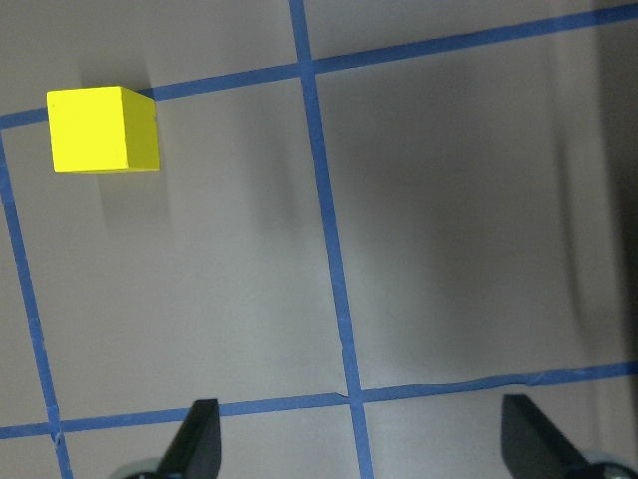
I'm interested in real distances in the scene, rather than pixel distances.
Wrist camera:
A straight line from point 307,444 to point 131,163 would be 24.0 cm long.
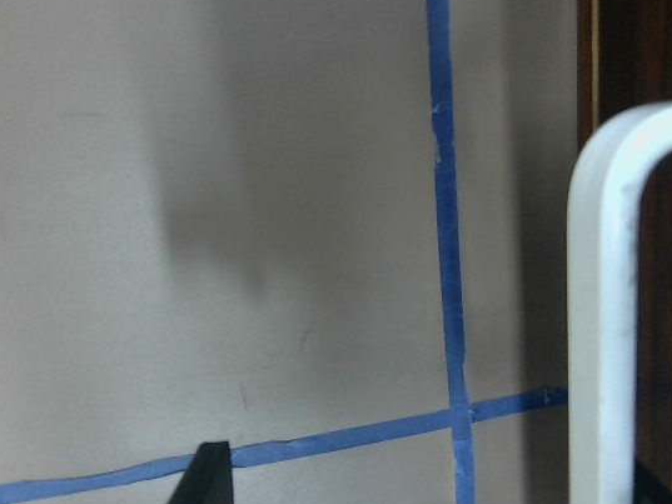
A straight line from point 194,205 to point 108,354 would be 7.3 cm long.
